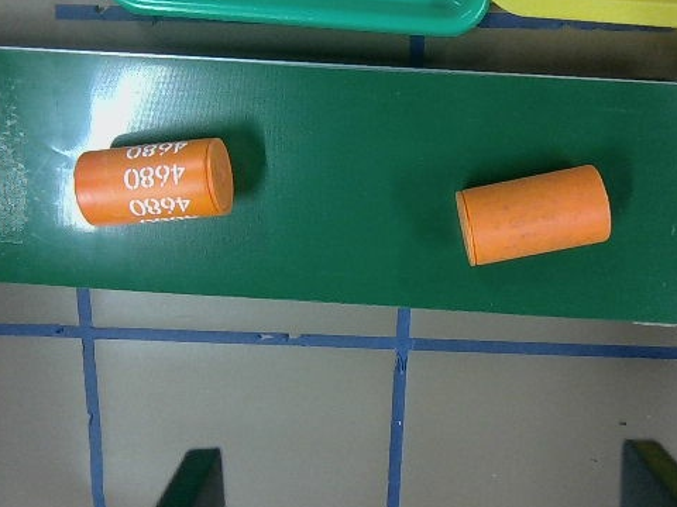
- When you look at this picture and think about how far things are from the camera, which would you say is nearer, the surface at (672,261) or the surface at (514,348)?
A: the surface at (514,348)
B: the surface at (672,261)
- B: the surface at (672,261)
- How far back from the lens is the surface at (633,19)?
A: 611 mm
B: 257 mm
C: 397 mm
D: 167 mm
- C: 397 mm
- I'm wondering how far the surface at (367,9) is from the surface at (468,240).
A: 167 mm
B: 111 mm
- A: 167 mm
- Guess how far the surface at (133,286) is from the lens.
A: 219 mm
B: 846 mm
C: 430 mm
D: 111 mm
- C: 430 mm
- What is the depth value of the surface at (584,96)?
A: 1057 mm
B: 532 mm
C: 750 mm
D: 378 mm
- D: 378 mm
